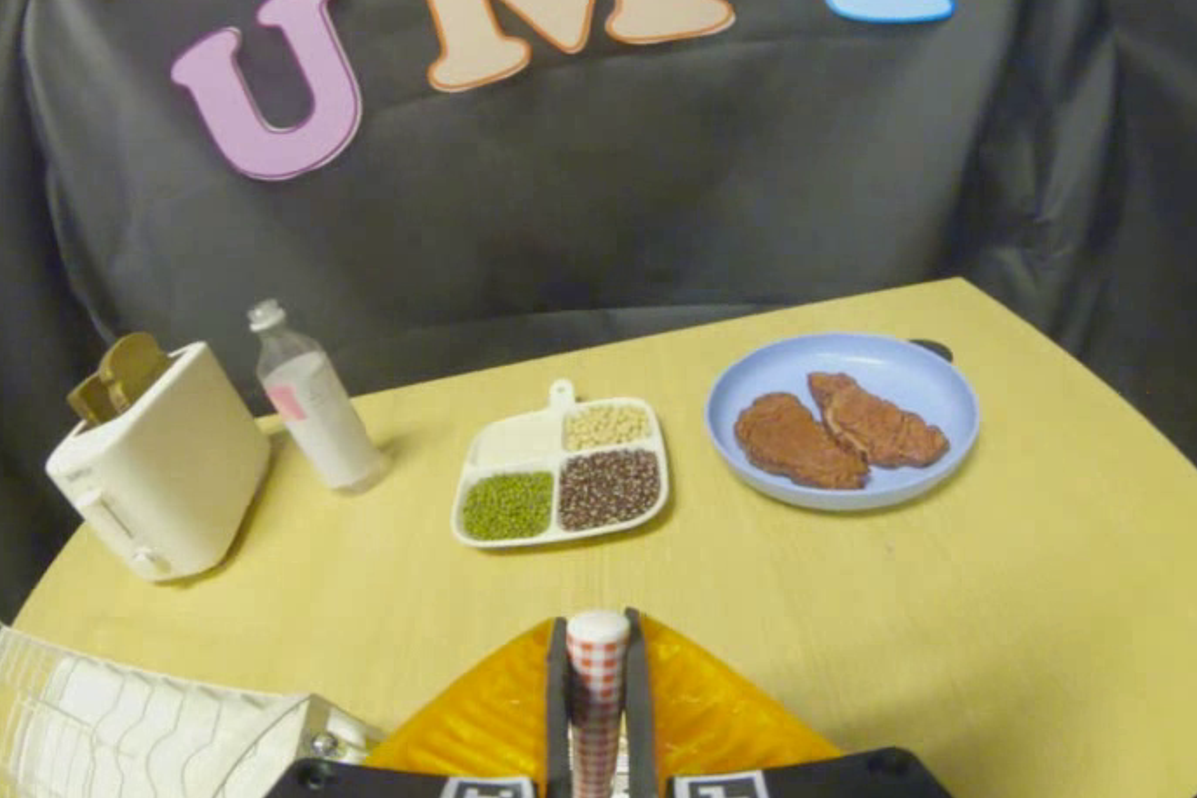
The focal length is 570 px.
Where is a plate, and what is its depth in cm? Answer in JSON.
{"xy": [523, 443], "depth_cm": 46.1}
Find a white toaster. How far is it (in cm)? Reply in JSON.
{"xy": [159, 469], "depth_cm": 38.0}
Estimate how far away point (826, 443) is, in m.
0.371
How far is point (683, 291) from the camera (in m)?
0.716
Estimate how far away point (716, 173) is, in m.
0.616
